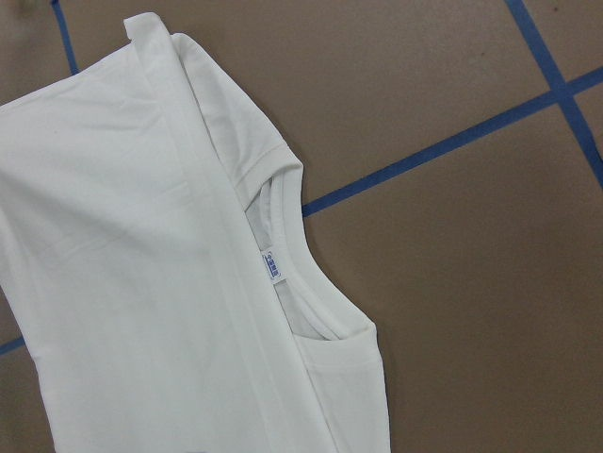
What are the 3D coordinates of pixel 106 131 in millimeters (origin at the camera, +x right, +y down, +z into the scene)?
(-200, -95, 445)

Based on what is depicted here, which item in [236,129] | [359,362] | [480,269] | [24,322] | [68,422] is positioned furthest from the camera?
[24,322]

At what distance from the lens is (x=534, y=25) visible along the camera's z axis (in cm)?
31.1

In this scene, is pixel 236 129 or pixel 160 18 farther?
pixel 160 18

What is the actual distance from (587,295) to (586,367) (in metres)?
0.047

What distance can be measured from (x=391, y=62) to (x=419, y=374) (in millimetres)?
240

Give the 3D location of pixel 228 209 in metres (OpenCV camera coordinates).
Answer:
(-0.066, -0.013, 0.387)

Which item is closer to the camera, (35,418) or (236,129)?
(236,129)

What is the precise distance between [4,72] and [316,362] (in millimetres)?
490

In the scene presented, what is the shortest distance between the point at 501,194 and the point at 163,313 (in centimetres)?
30.2

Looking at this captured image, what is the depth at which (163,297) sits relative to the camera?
0.402 metres

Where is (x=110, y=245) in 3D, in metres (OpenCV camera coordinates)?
(-0.190, 0.020, 0.431)

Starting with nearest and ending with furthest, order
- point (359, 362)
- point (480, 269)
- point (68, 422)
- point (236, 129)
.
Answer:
point (480, 269) → point (359, 362) → point (236, 129) → point (68, 422)

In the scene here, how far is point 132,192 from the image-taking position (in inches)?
16.84

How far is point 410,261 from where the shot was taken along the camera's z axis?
12.95 inches

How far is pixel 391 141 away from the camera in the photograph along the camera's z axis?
34.2cm

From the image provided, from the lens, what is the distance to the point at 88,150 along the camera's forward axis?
0.451m

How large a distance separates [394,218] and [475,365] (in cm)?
12.0

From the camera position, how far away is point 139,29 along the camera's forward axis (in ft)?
1.430

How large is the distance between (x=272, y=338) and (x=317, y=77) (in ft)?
0.724

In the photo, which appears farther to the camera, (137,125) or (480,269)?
(137,125)

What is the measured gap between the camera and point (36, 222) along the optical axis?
0.469 metres

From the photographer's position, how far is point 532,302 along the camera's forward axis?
298mm
